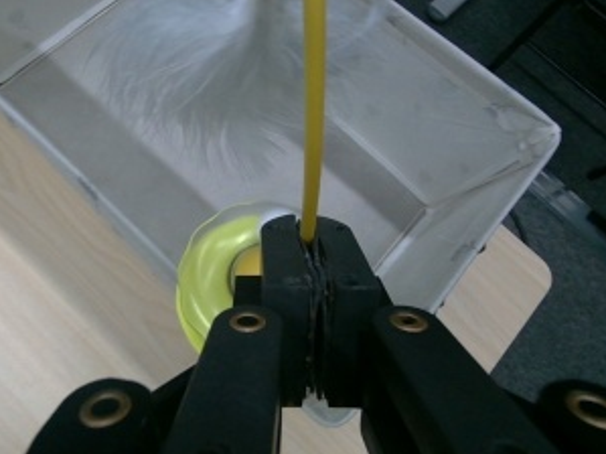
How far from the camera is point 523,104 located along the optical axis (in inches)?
13.69

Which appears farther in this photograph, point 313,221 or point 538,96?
point 538,96

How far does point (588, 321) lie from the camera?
124.4 cm

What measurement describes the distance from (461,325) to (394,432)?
464 millimetres

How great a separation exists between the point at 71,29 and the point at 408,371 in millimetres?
579

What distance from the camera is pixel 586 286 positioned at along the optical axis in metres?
1.271

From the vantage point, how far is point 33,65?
18.86 inches

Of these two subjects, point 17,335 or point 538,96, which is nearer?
point 17,335

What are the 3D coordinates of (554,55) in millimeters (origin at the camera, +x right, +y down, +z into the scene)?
(806, -554, 1489)

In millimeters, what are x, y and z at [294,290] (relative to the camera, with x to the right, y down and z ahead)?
(-2, 12, 83)

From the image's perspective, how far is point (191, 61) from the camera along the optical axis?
1.692 feet

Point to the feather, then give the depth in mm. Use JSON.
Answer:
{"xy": [189, 63], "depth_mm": 515}

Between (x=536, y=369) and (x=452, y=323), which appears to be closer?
(x=452, y=323)

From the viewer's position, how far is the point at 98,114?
478 millimetres

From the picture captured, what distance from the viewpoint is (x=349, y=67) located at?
0.462m

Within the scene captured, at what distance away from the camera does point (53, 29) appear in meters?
0.482

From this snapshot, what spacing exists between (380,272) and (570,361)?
3.230ft

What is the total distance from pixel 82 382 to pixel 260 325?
419mm
